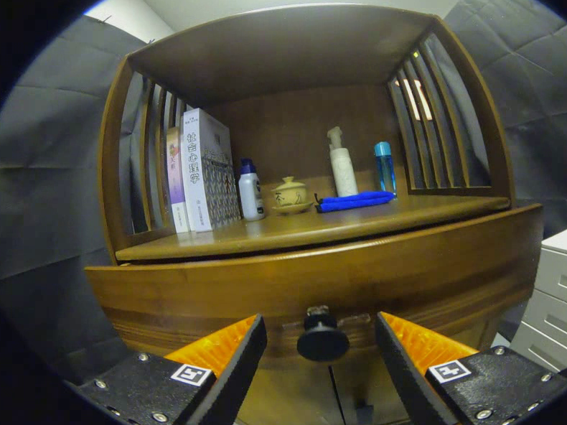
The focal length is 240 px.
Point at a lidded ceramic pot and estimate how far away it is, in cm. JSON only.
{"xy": [291, 194], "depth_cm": 43.4}
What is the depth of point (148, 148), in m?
0.312
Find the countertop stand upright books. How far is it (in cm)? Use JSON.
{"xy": [199, 169], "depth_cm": 34.1}
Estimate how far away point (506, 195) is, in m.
0.228
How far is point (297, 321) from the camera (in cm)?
16.9
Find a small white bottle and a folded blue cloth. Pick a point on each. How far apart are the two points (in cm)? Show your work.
Small white bottle: pixel (250, 194), depth ≈ 42.2 cm
Folded blue cloth: pixel (355, 200), depth ≈ 40.2 cm
Offset in the image plane ≈ 19.2 cm
Depth offset = 42.2 - 40.2 = 2.0 cm
Total distance = sqrt(offset in the image plane^2 + depth offset^2) = sqrt(19.2^2 + 2.0^2) = 19.3 cm
